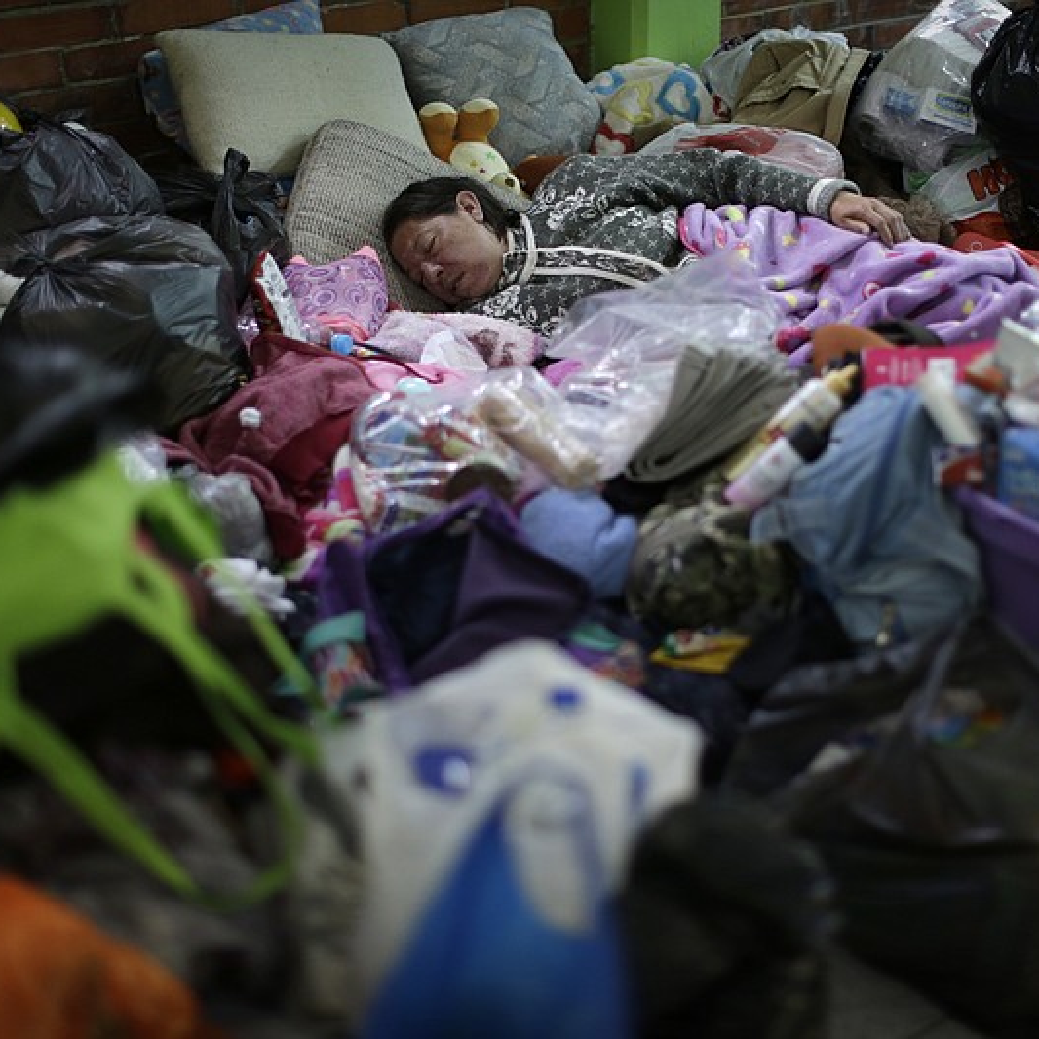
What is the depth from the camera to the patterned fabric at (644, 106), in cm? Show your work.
Opposite edges: (593, 144), (715, 98)
Physical span parallel to the image plane ≈ 35.6 cm
Apparent span = √((715 - 593)² + (144 - 98)²) = 130 px
Focal length ≈ 1510 px
Distance = focal length × physical span / apparent span = 1510 × 35.6 / 130 = 413.5 cm
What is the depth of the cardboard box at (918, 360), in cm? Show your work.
Opposite edges: (860, 362), (991, 349)
Physical span parallel to the image plane ≈ 19.4 cm
Apparent span = √((991 - 860)² + (362 - 349)²) = 132 px
Distance = focal length × physical span / apparent span = 1510 × 19.4 / 132 = 221.9 cm
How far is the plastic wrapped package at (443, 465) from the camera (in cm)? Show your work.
Opposite edges: (355, 505), (522, 466)
Physical span parallel to the image plane ≈ 27.6 cm
Apparent span = √((522 - 355)² + (505 - 466)²) = 171 px
Distance = focal length × physical span / apparent span = 1510 × 27.6 / 171 = 243.7 cm
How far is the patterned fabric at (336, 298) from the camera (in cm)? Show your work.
Opposite edges: (288, 290), (388, 290)
Physical span parallel to the image plane ≈ 20.4 cm
Apparent span = 388 - 288 = 100 px
Distance = focal length × physical span / apparent span = 1510 × 20.4 / 100 = 308.0 cm
